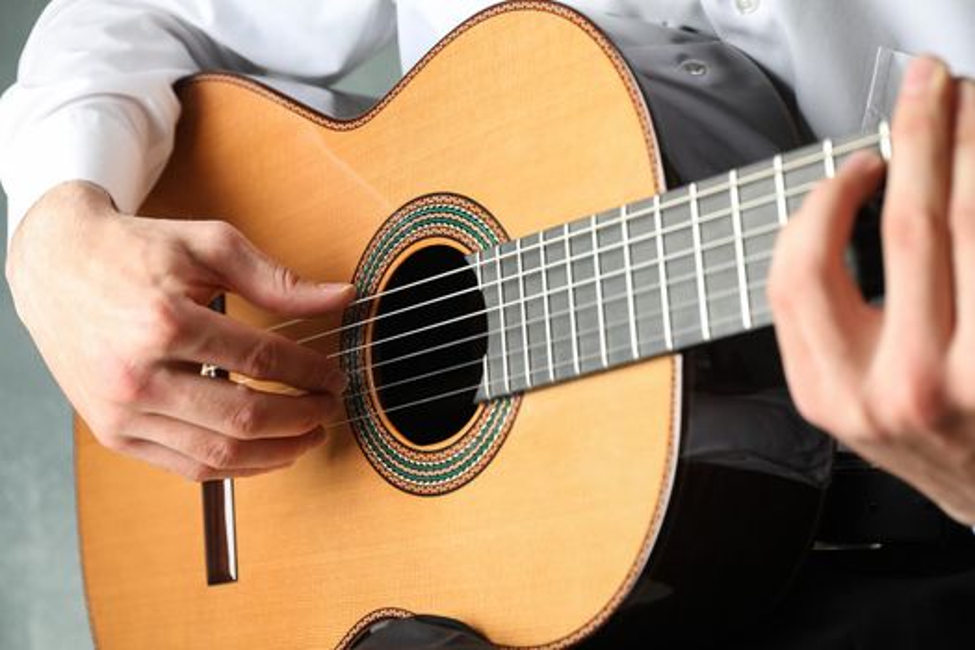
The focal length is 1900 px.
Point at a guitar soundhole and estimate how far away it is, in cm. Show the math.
Pixel: (429, 346)
Endpoints: (422, 444), (435, 246)
Apparent size = sqrt((435 - 422)^2 + (444 - 246)^2) = 198 px
Actual size: about 8.6 cm
Distance = focal length * actual size / apparent size = 1900 * 8.6 / 198 = 82.5 cm
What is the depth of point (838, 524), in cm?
79.2
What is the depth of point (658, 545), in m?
0.691
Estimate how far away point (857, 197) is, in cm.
59.7
